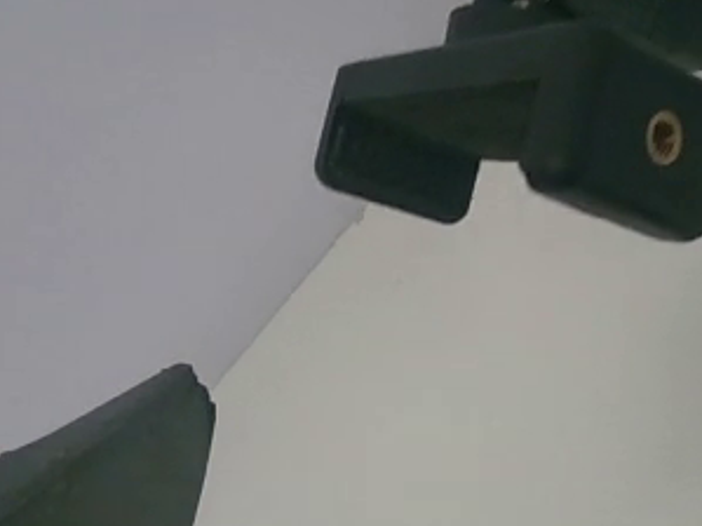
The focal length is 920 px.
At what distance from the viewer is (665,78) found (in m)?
0.13

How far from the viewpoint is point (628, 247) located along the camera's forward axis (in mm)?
356

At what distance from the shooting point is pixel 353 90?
0.17 m

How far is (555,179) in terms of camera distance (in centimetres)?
12.3

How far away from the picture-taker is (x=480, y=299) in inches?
16.78

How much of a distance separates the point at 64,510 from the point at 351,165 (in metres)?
0.09

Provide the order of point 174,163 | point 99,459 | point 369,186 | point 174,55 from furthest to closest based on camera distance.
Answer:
point 174,163
point 174,55
point 369,186
point 99,459

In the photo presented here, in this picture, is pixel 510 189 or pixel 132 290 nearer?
pixel 510 189

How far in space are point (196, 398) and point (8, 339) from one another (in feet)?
1.36

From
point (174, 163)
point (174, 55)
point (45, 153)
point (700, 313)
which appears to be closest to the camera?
point (700, 313)

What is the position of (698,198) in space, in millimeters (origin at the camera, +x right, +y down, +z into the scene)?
(53, -10, 133)

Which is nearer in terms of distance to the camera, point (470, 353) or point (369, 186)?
point (369, 186)

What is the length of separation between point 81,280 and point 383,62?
36.8 cm

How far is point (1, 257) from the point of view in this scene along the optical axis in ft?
1.52

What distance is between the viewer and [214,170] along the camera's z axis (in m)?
0.45

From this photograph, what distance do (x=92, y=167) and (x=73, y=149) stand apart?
16 mm

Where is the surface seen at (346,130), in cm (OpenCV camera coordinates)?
(0.0, -2.5, 17.4)

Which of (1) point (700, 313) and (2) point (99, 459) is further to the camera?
(1) point (700, 313)

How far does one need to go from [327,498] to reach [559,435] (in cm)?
18.3

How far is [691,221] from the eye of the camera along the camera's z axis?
0.13m

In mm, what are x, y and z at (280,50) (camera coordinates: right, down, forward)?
(-29, -90, 394)

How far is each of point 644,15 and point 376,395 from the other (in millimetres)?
347

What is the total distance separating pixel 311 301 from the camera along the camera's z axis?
1.796 feet
